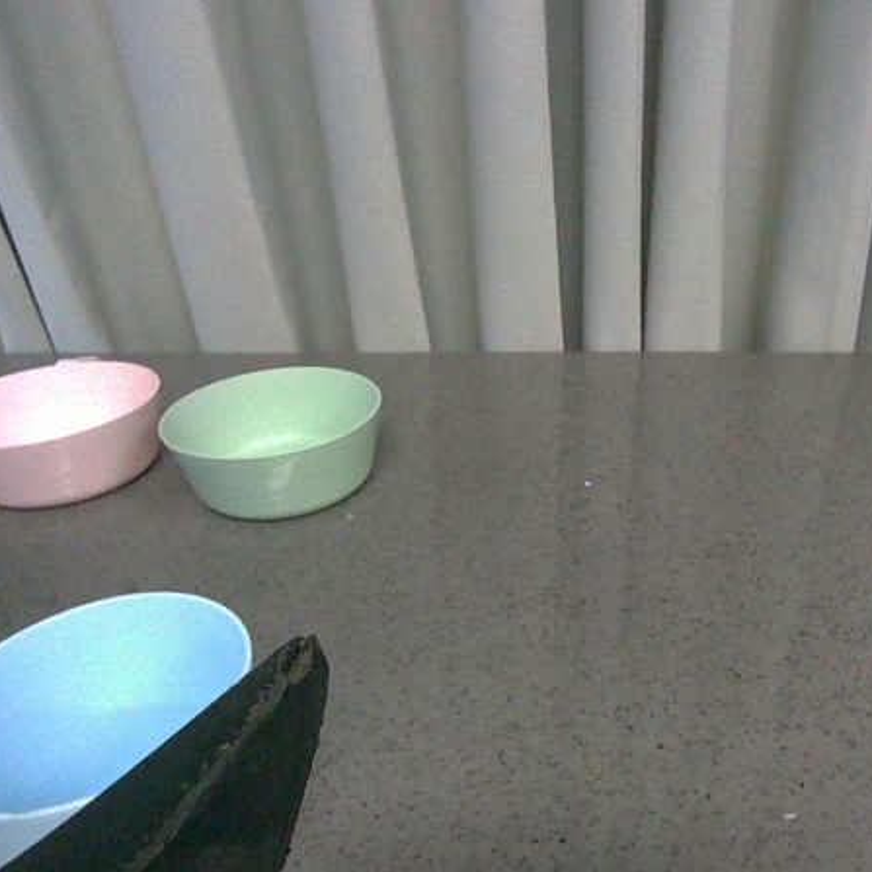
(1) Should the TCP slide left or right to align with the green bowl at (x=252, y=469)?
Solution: Left.
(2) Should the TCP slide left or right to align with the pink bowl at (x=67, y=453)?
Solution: Left.
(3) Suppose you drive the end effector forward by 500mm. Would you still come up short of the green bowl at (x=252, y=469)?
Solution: No.
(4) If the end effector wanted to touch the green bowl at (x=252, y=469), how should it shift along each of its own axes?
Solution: Left by 16cm, down by 12cm, forward by 26cm.
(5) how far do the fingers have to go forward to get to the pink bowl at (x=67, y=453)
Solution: 28cm.
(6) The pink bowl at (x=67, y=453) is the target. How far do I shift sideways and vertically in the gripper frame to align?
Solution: Left by 27cm, down by 12cm.
